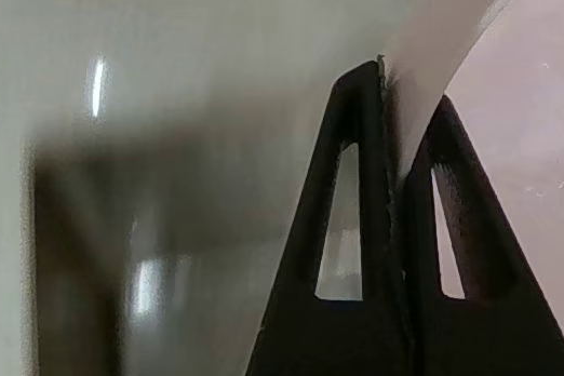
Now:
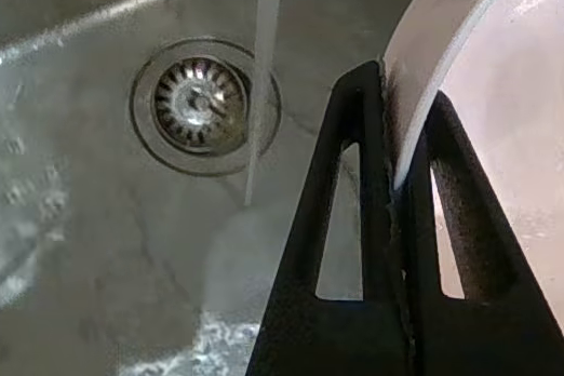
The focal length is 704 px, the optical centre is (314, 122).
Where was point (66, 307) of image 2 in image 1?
out of view
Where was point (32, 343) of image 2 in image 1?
out of view
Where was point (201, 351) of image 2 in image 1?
out of view
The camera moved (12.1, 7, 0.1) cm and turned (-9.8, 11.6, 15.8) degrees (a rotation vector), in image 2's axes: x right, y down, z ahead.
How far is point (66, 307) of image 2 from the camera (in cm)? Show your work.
In image 1: out of view, so can't triangulate
Depth ≈ 49.7 cm
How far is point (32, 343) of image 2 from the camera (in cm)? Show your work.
In image 1: out of view, so can't triangulate
Depth ≈ 48.5 cm
